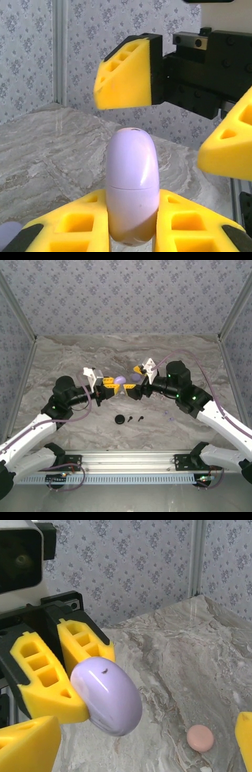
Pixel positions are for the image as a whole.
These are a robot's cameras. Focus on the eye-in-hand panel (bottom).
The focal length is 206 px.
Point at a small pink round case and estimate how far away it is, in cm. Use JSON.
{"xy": [200, 737], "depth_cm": 37.8}
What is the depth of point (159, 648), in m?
0.608
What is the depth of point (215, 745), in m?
0.384
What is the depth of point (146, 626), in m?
0.698
